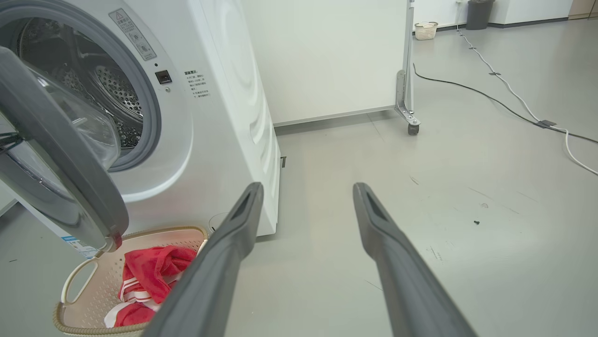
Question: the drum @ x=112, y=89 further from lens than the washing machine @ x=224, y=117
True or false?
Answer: True.

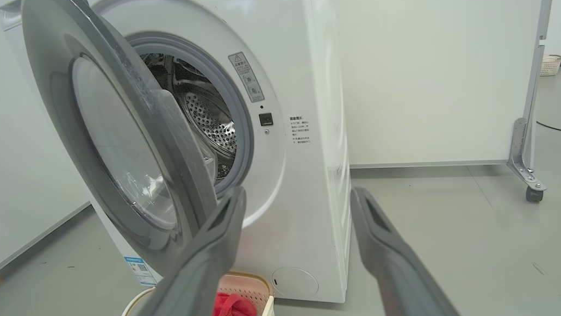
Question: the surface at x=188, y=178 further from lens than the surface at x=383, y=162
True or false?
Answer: False.

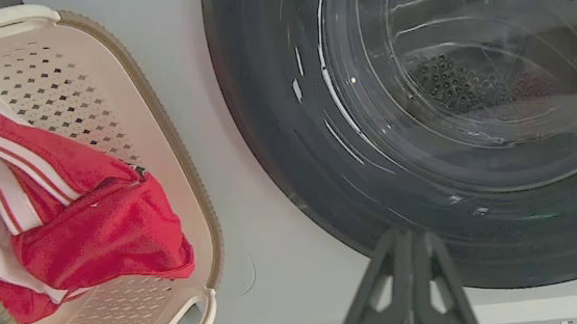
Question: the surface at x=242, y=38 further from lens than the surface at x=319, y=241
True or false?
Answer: False.

